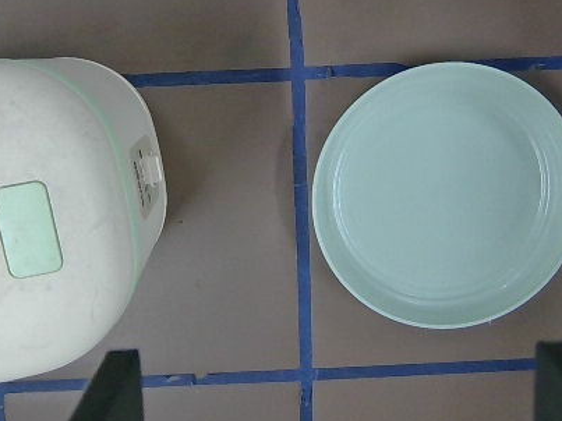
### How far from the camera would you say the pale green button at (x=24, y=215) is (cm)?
~30.5 cm.

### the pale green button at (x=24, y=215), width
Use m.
~0.026 m.

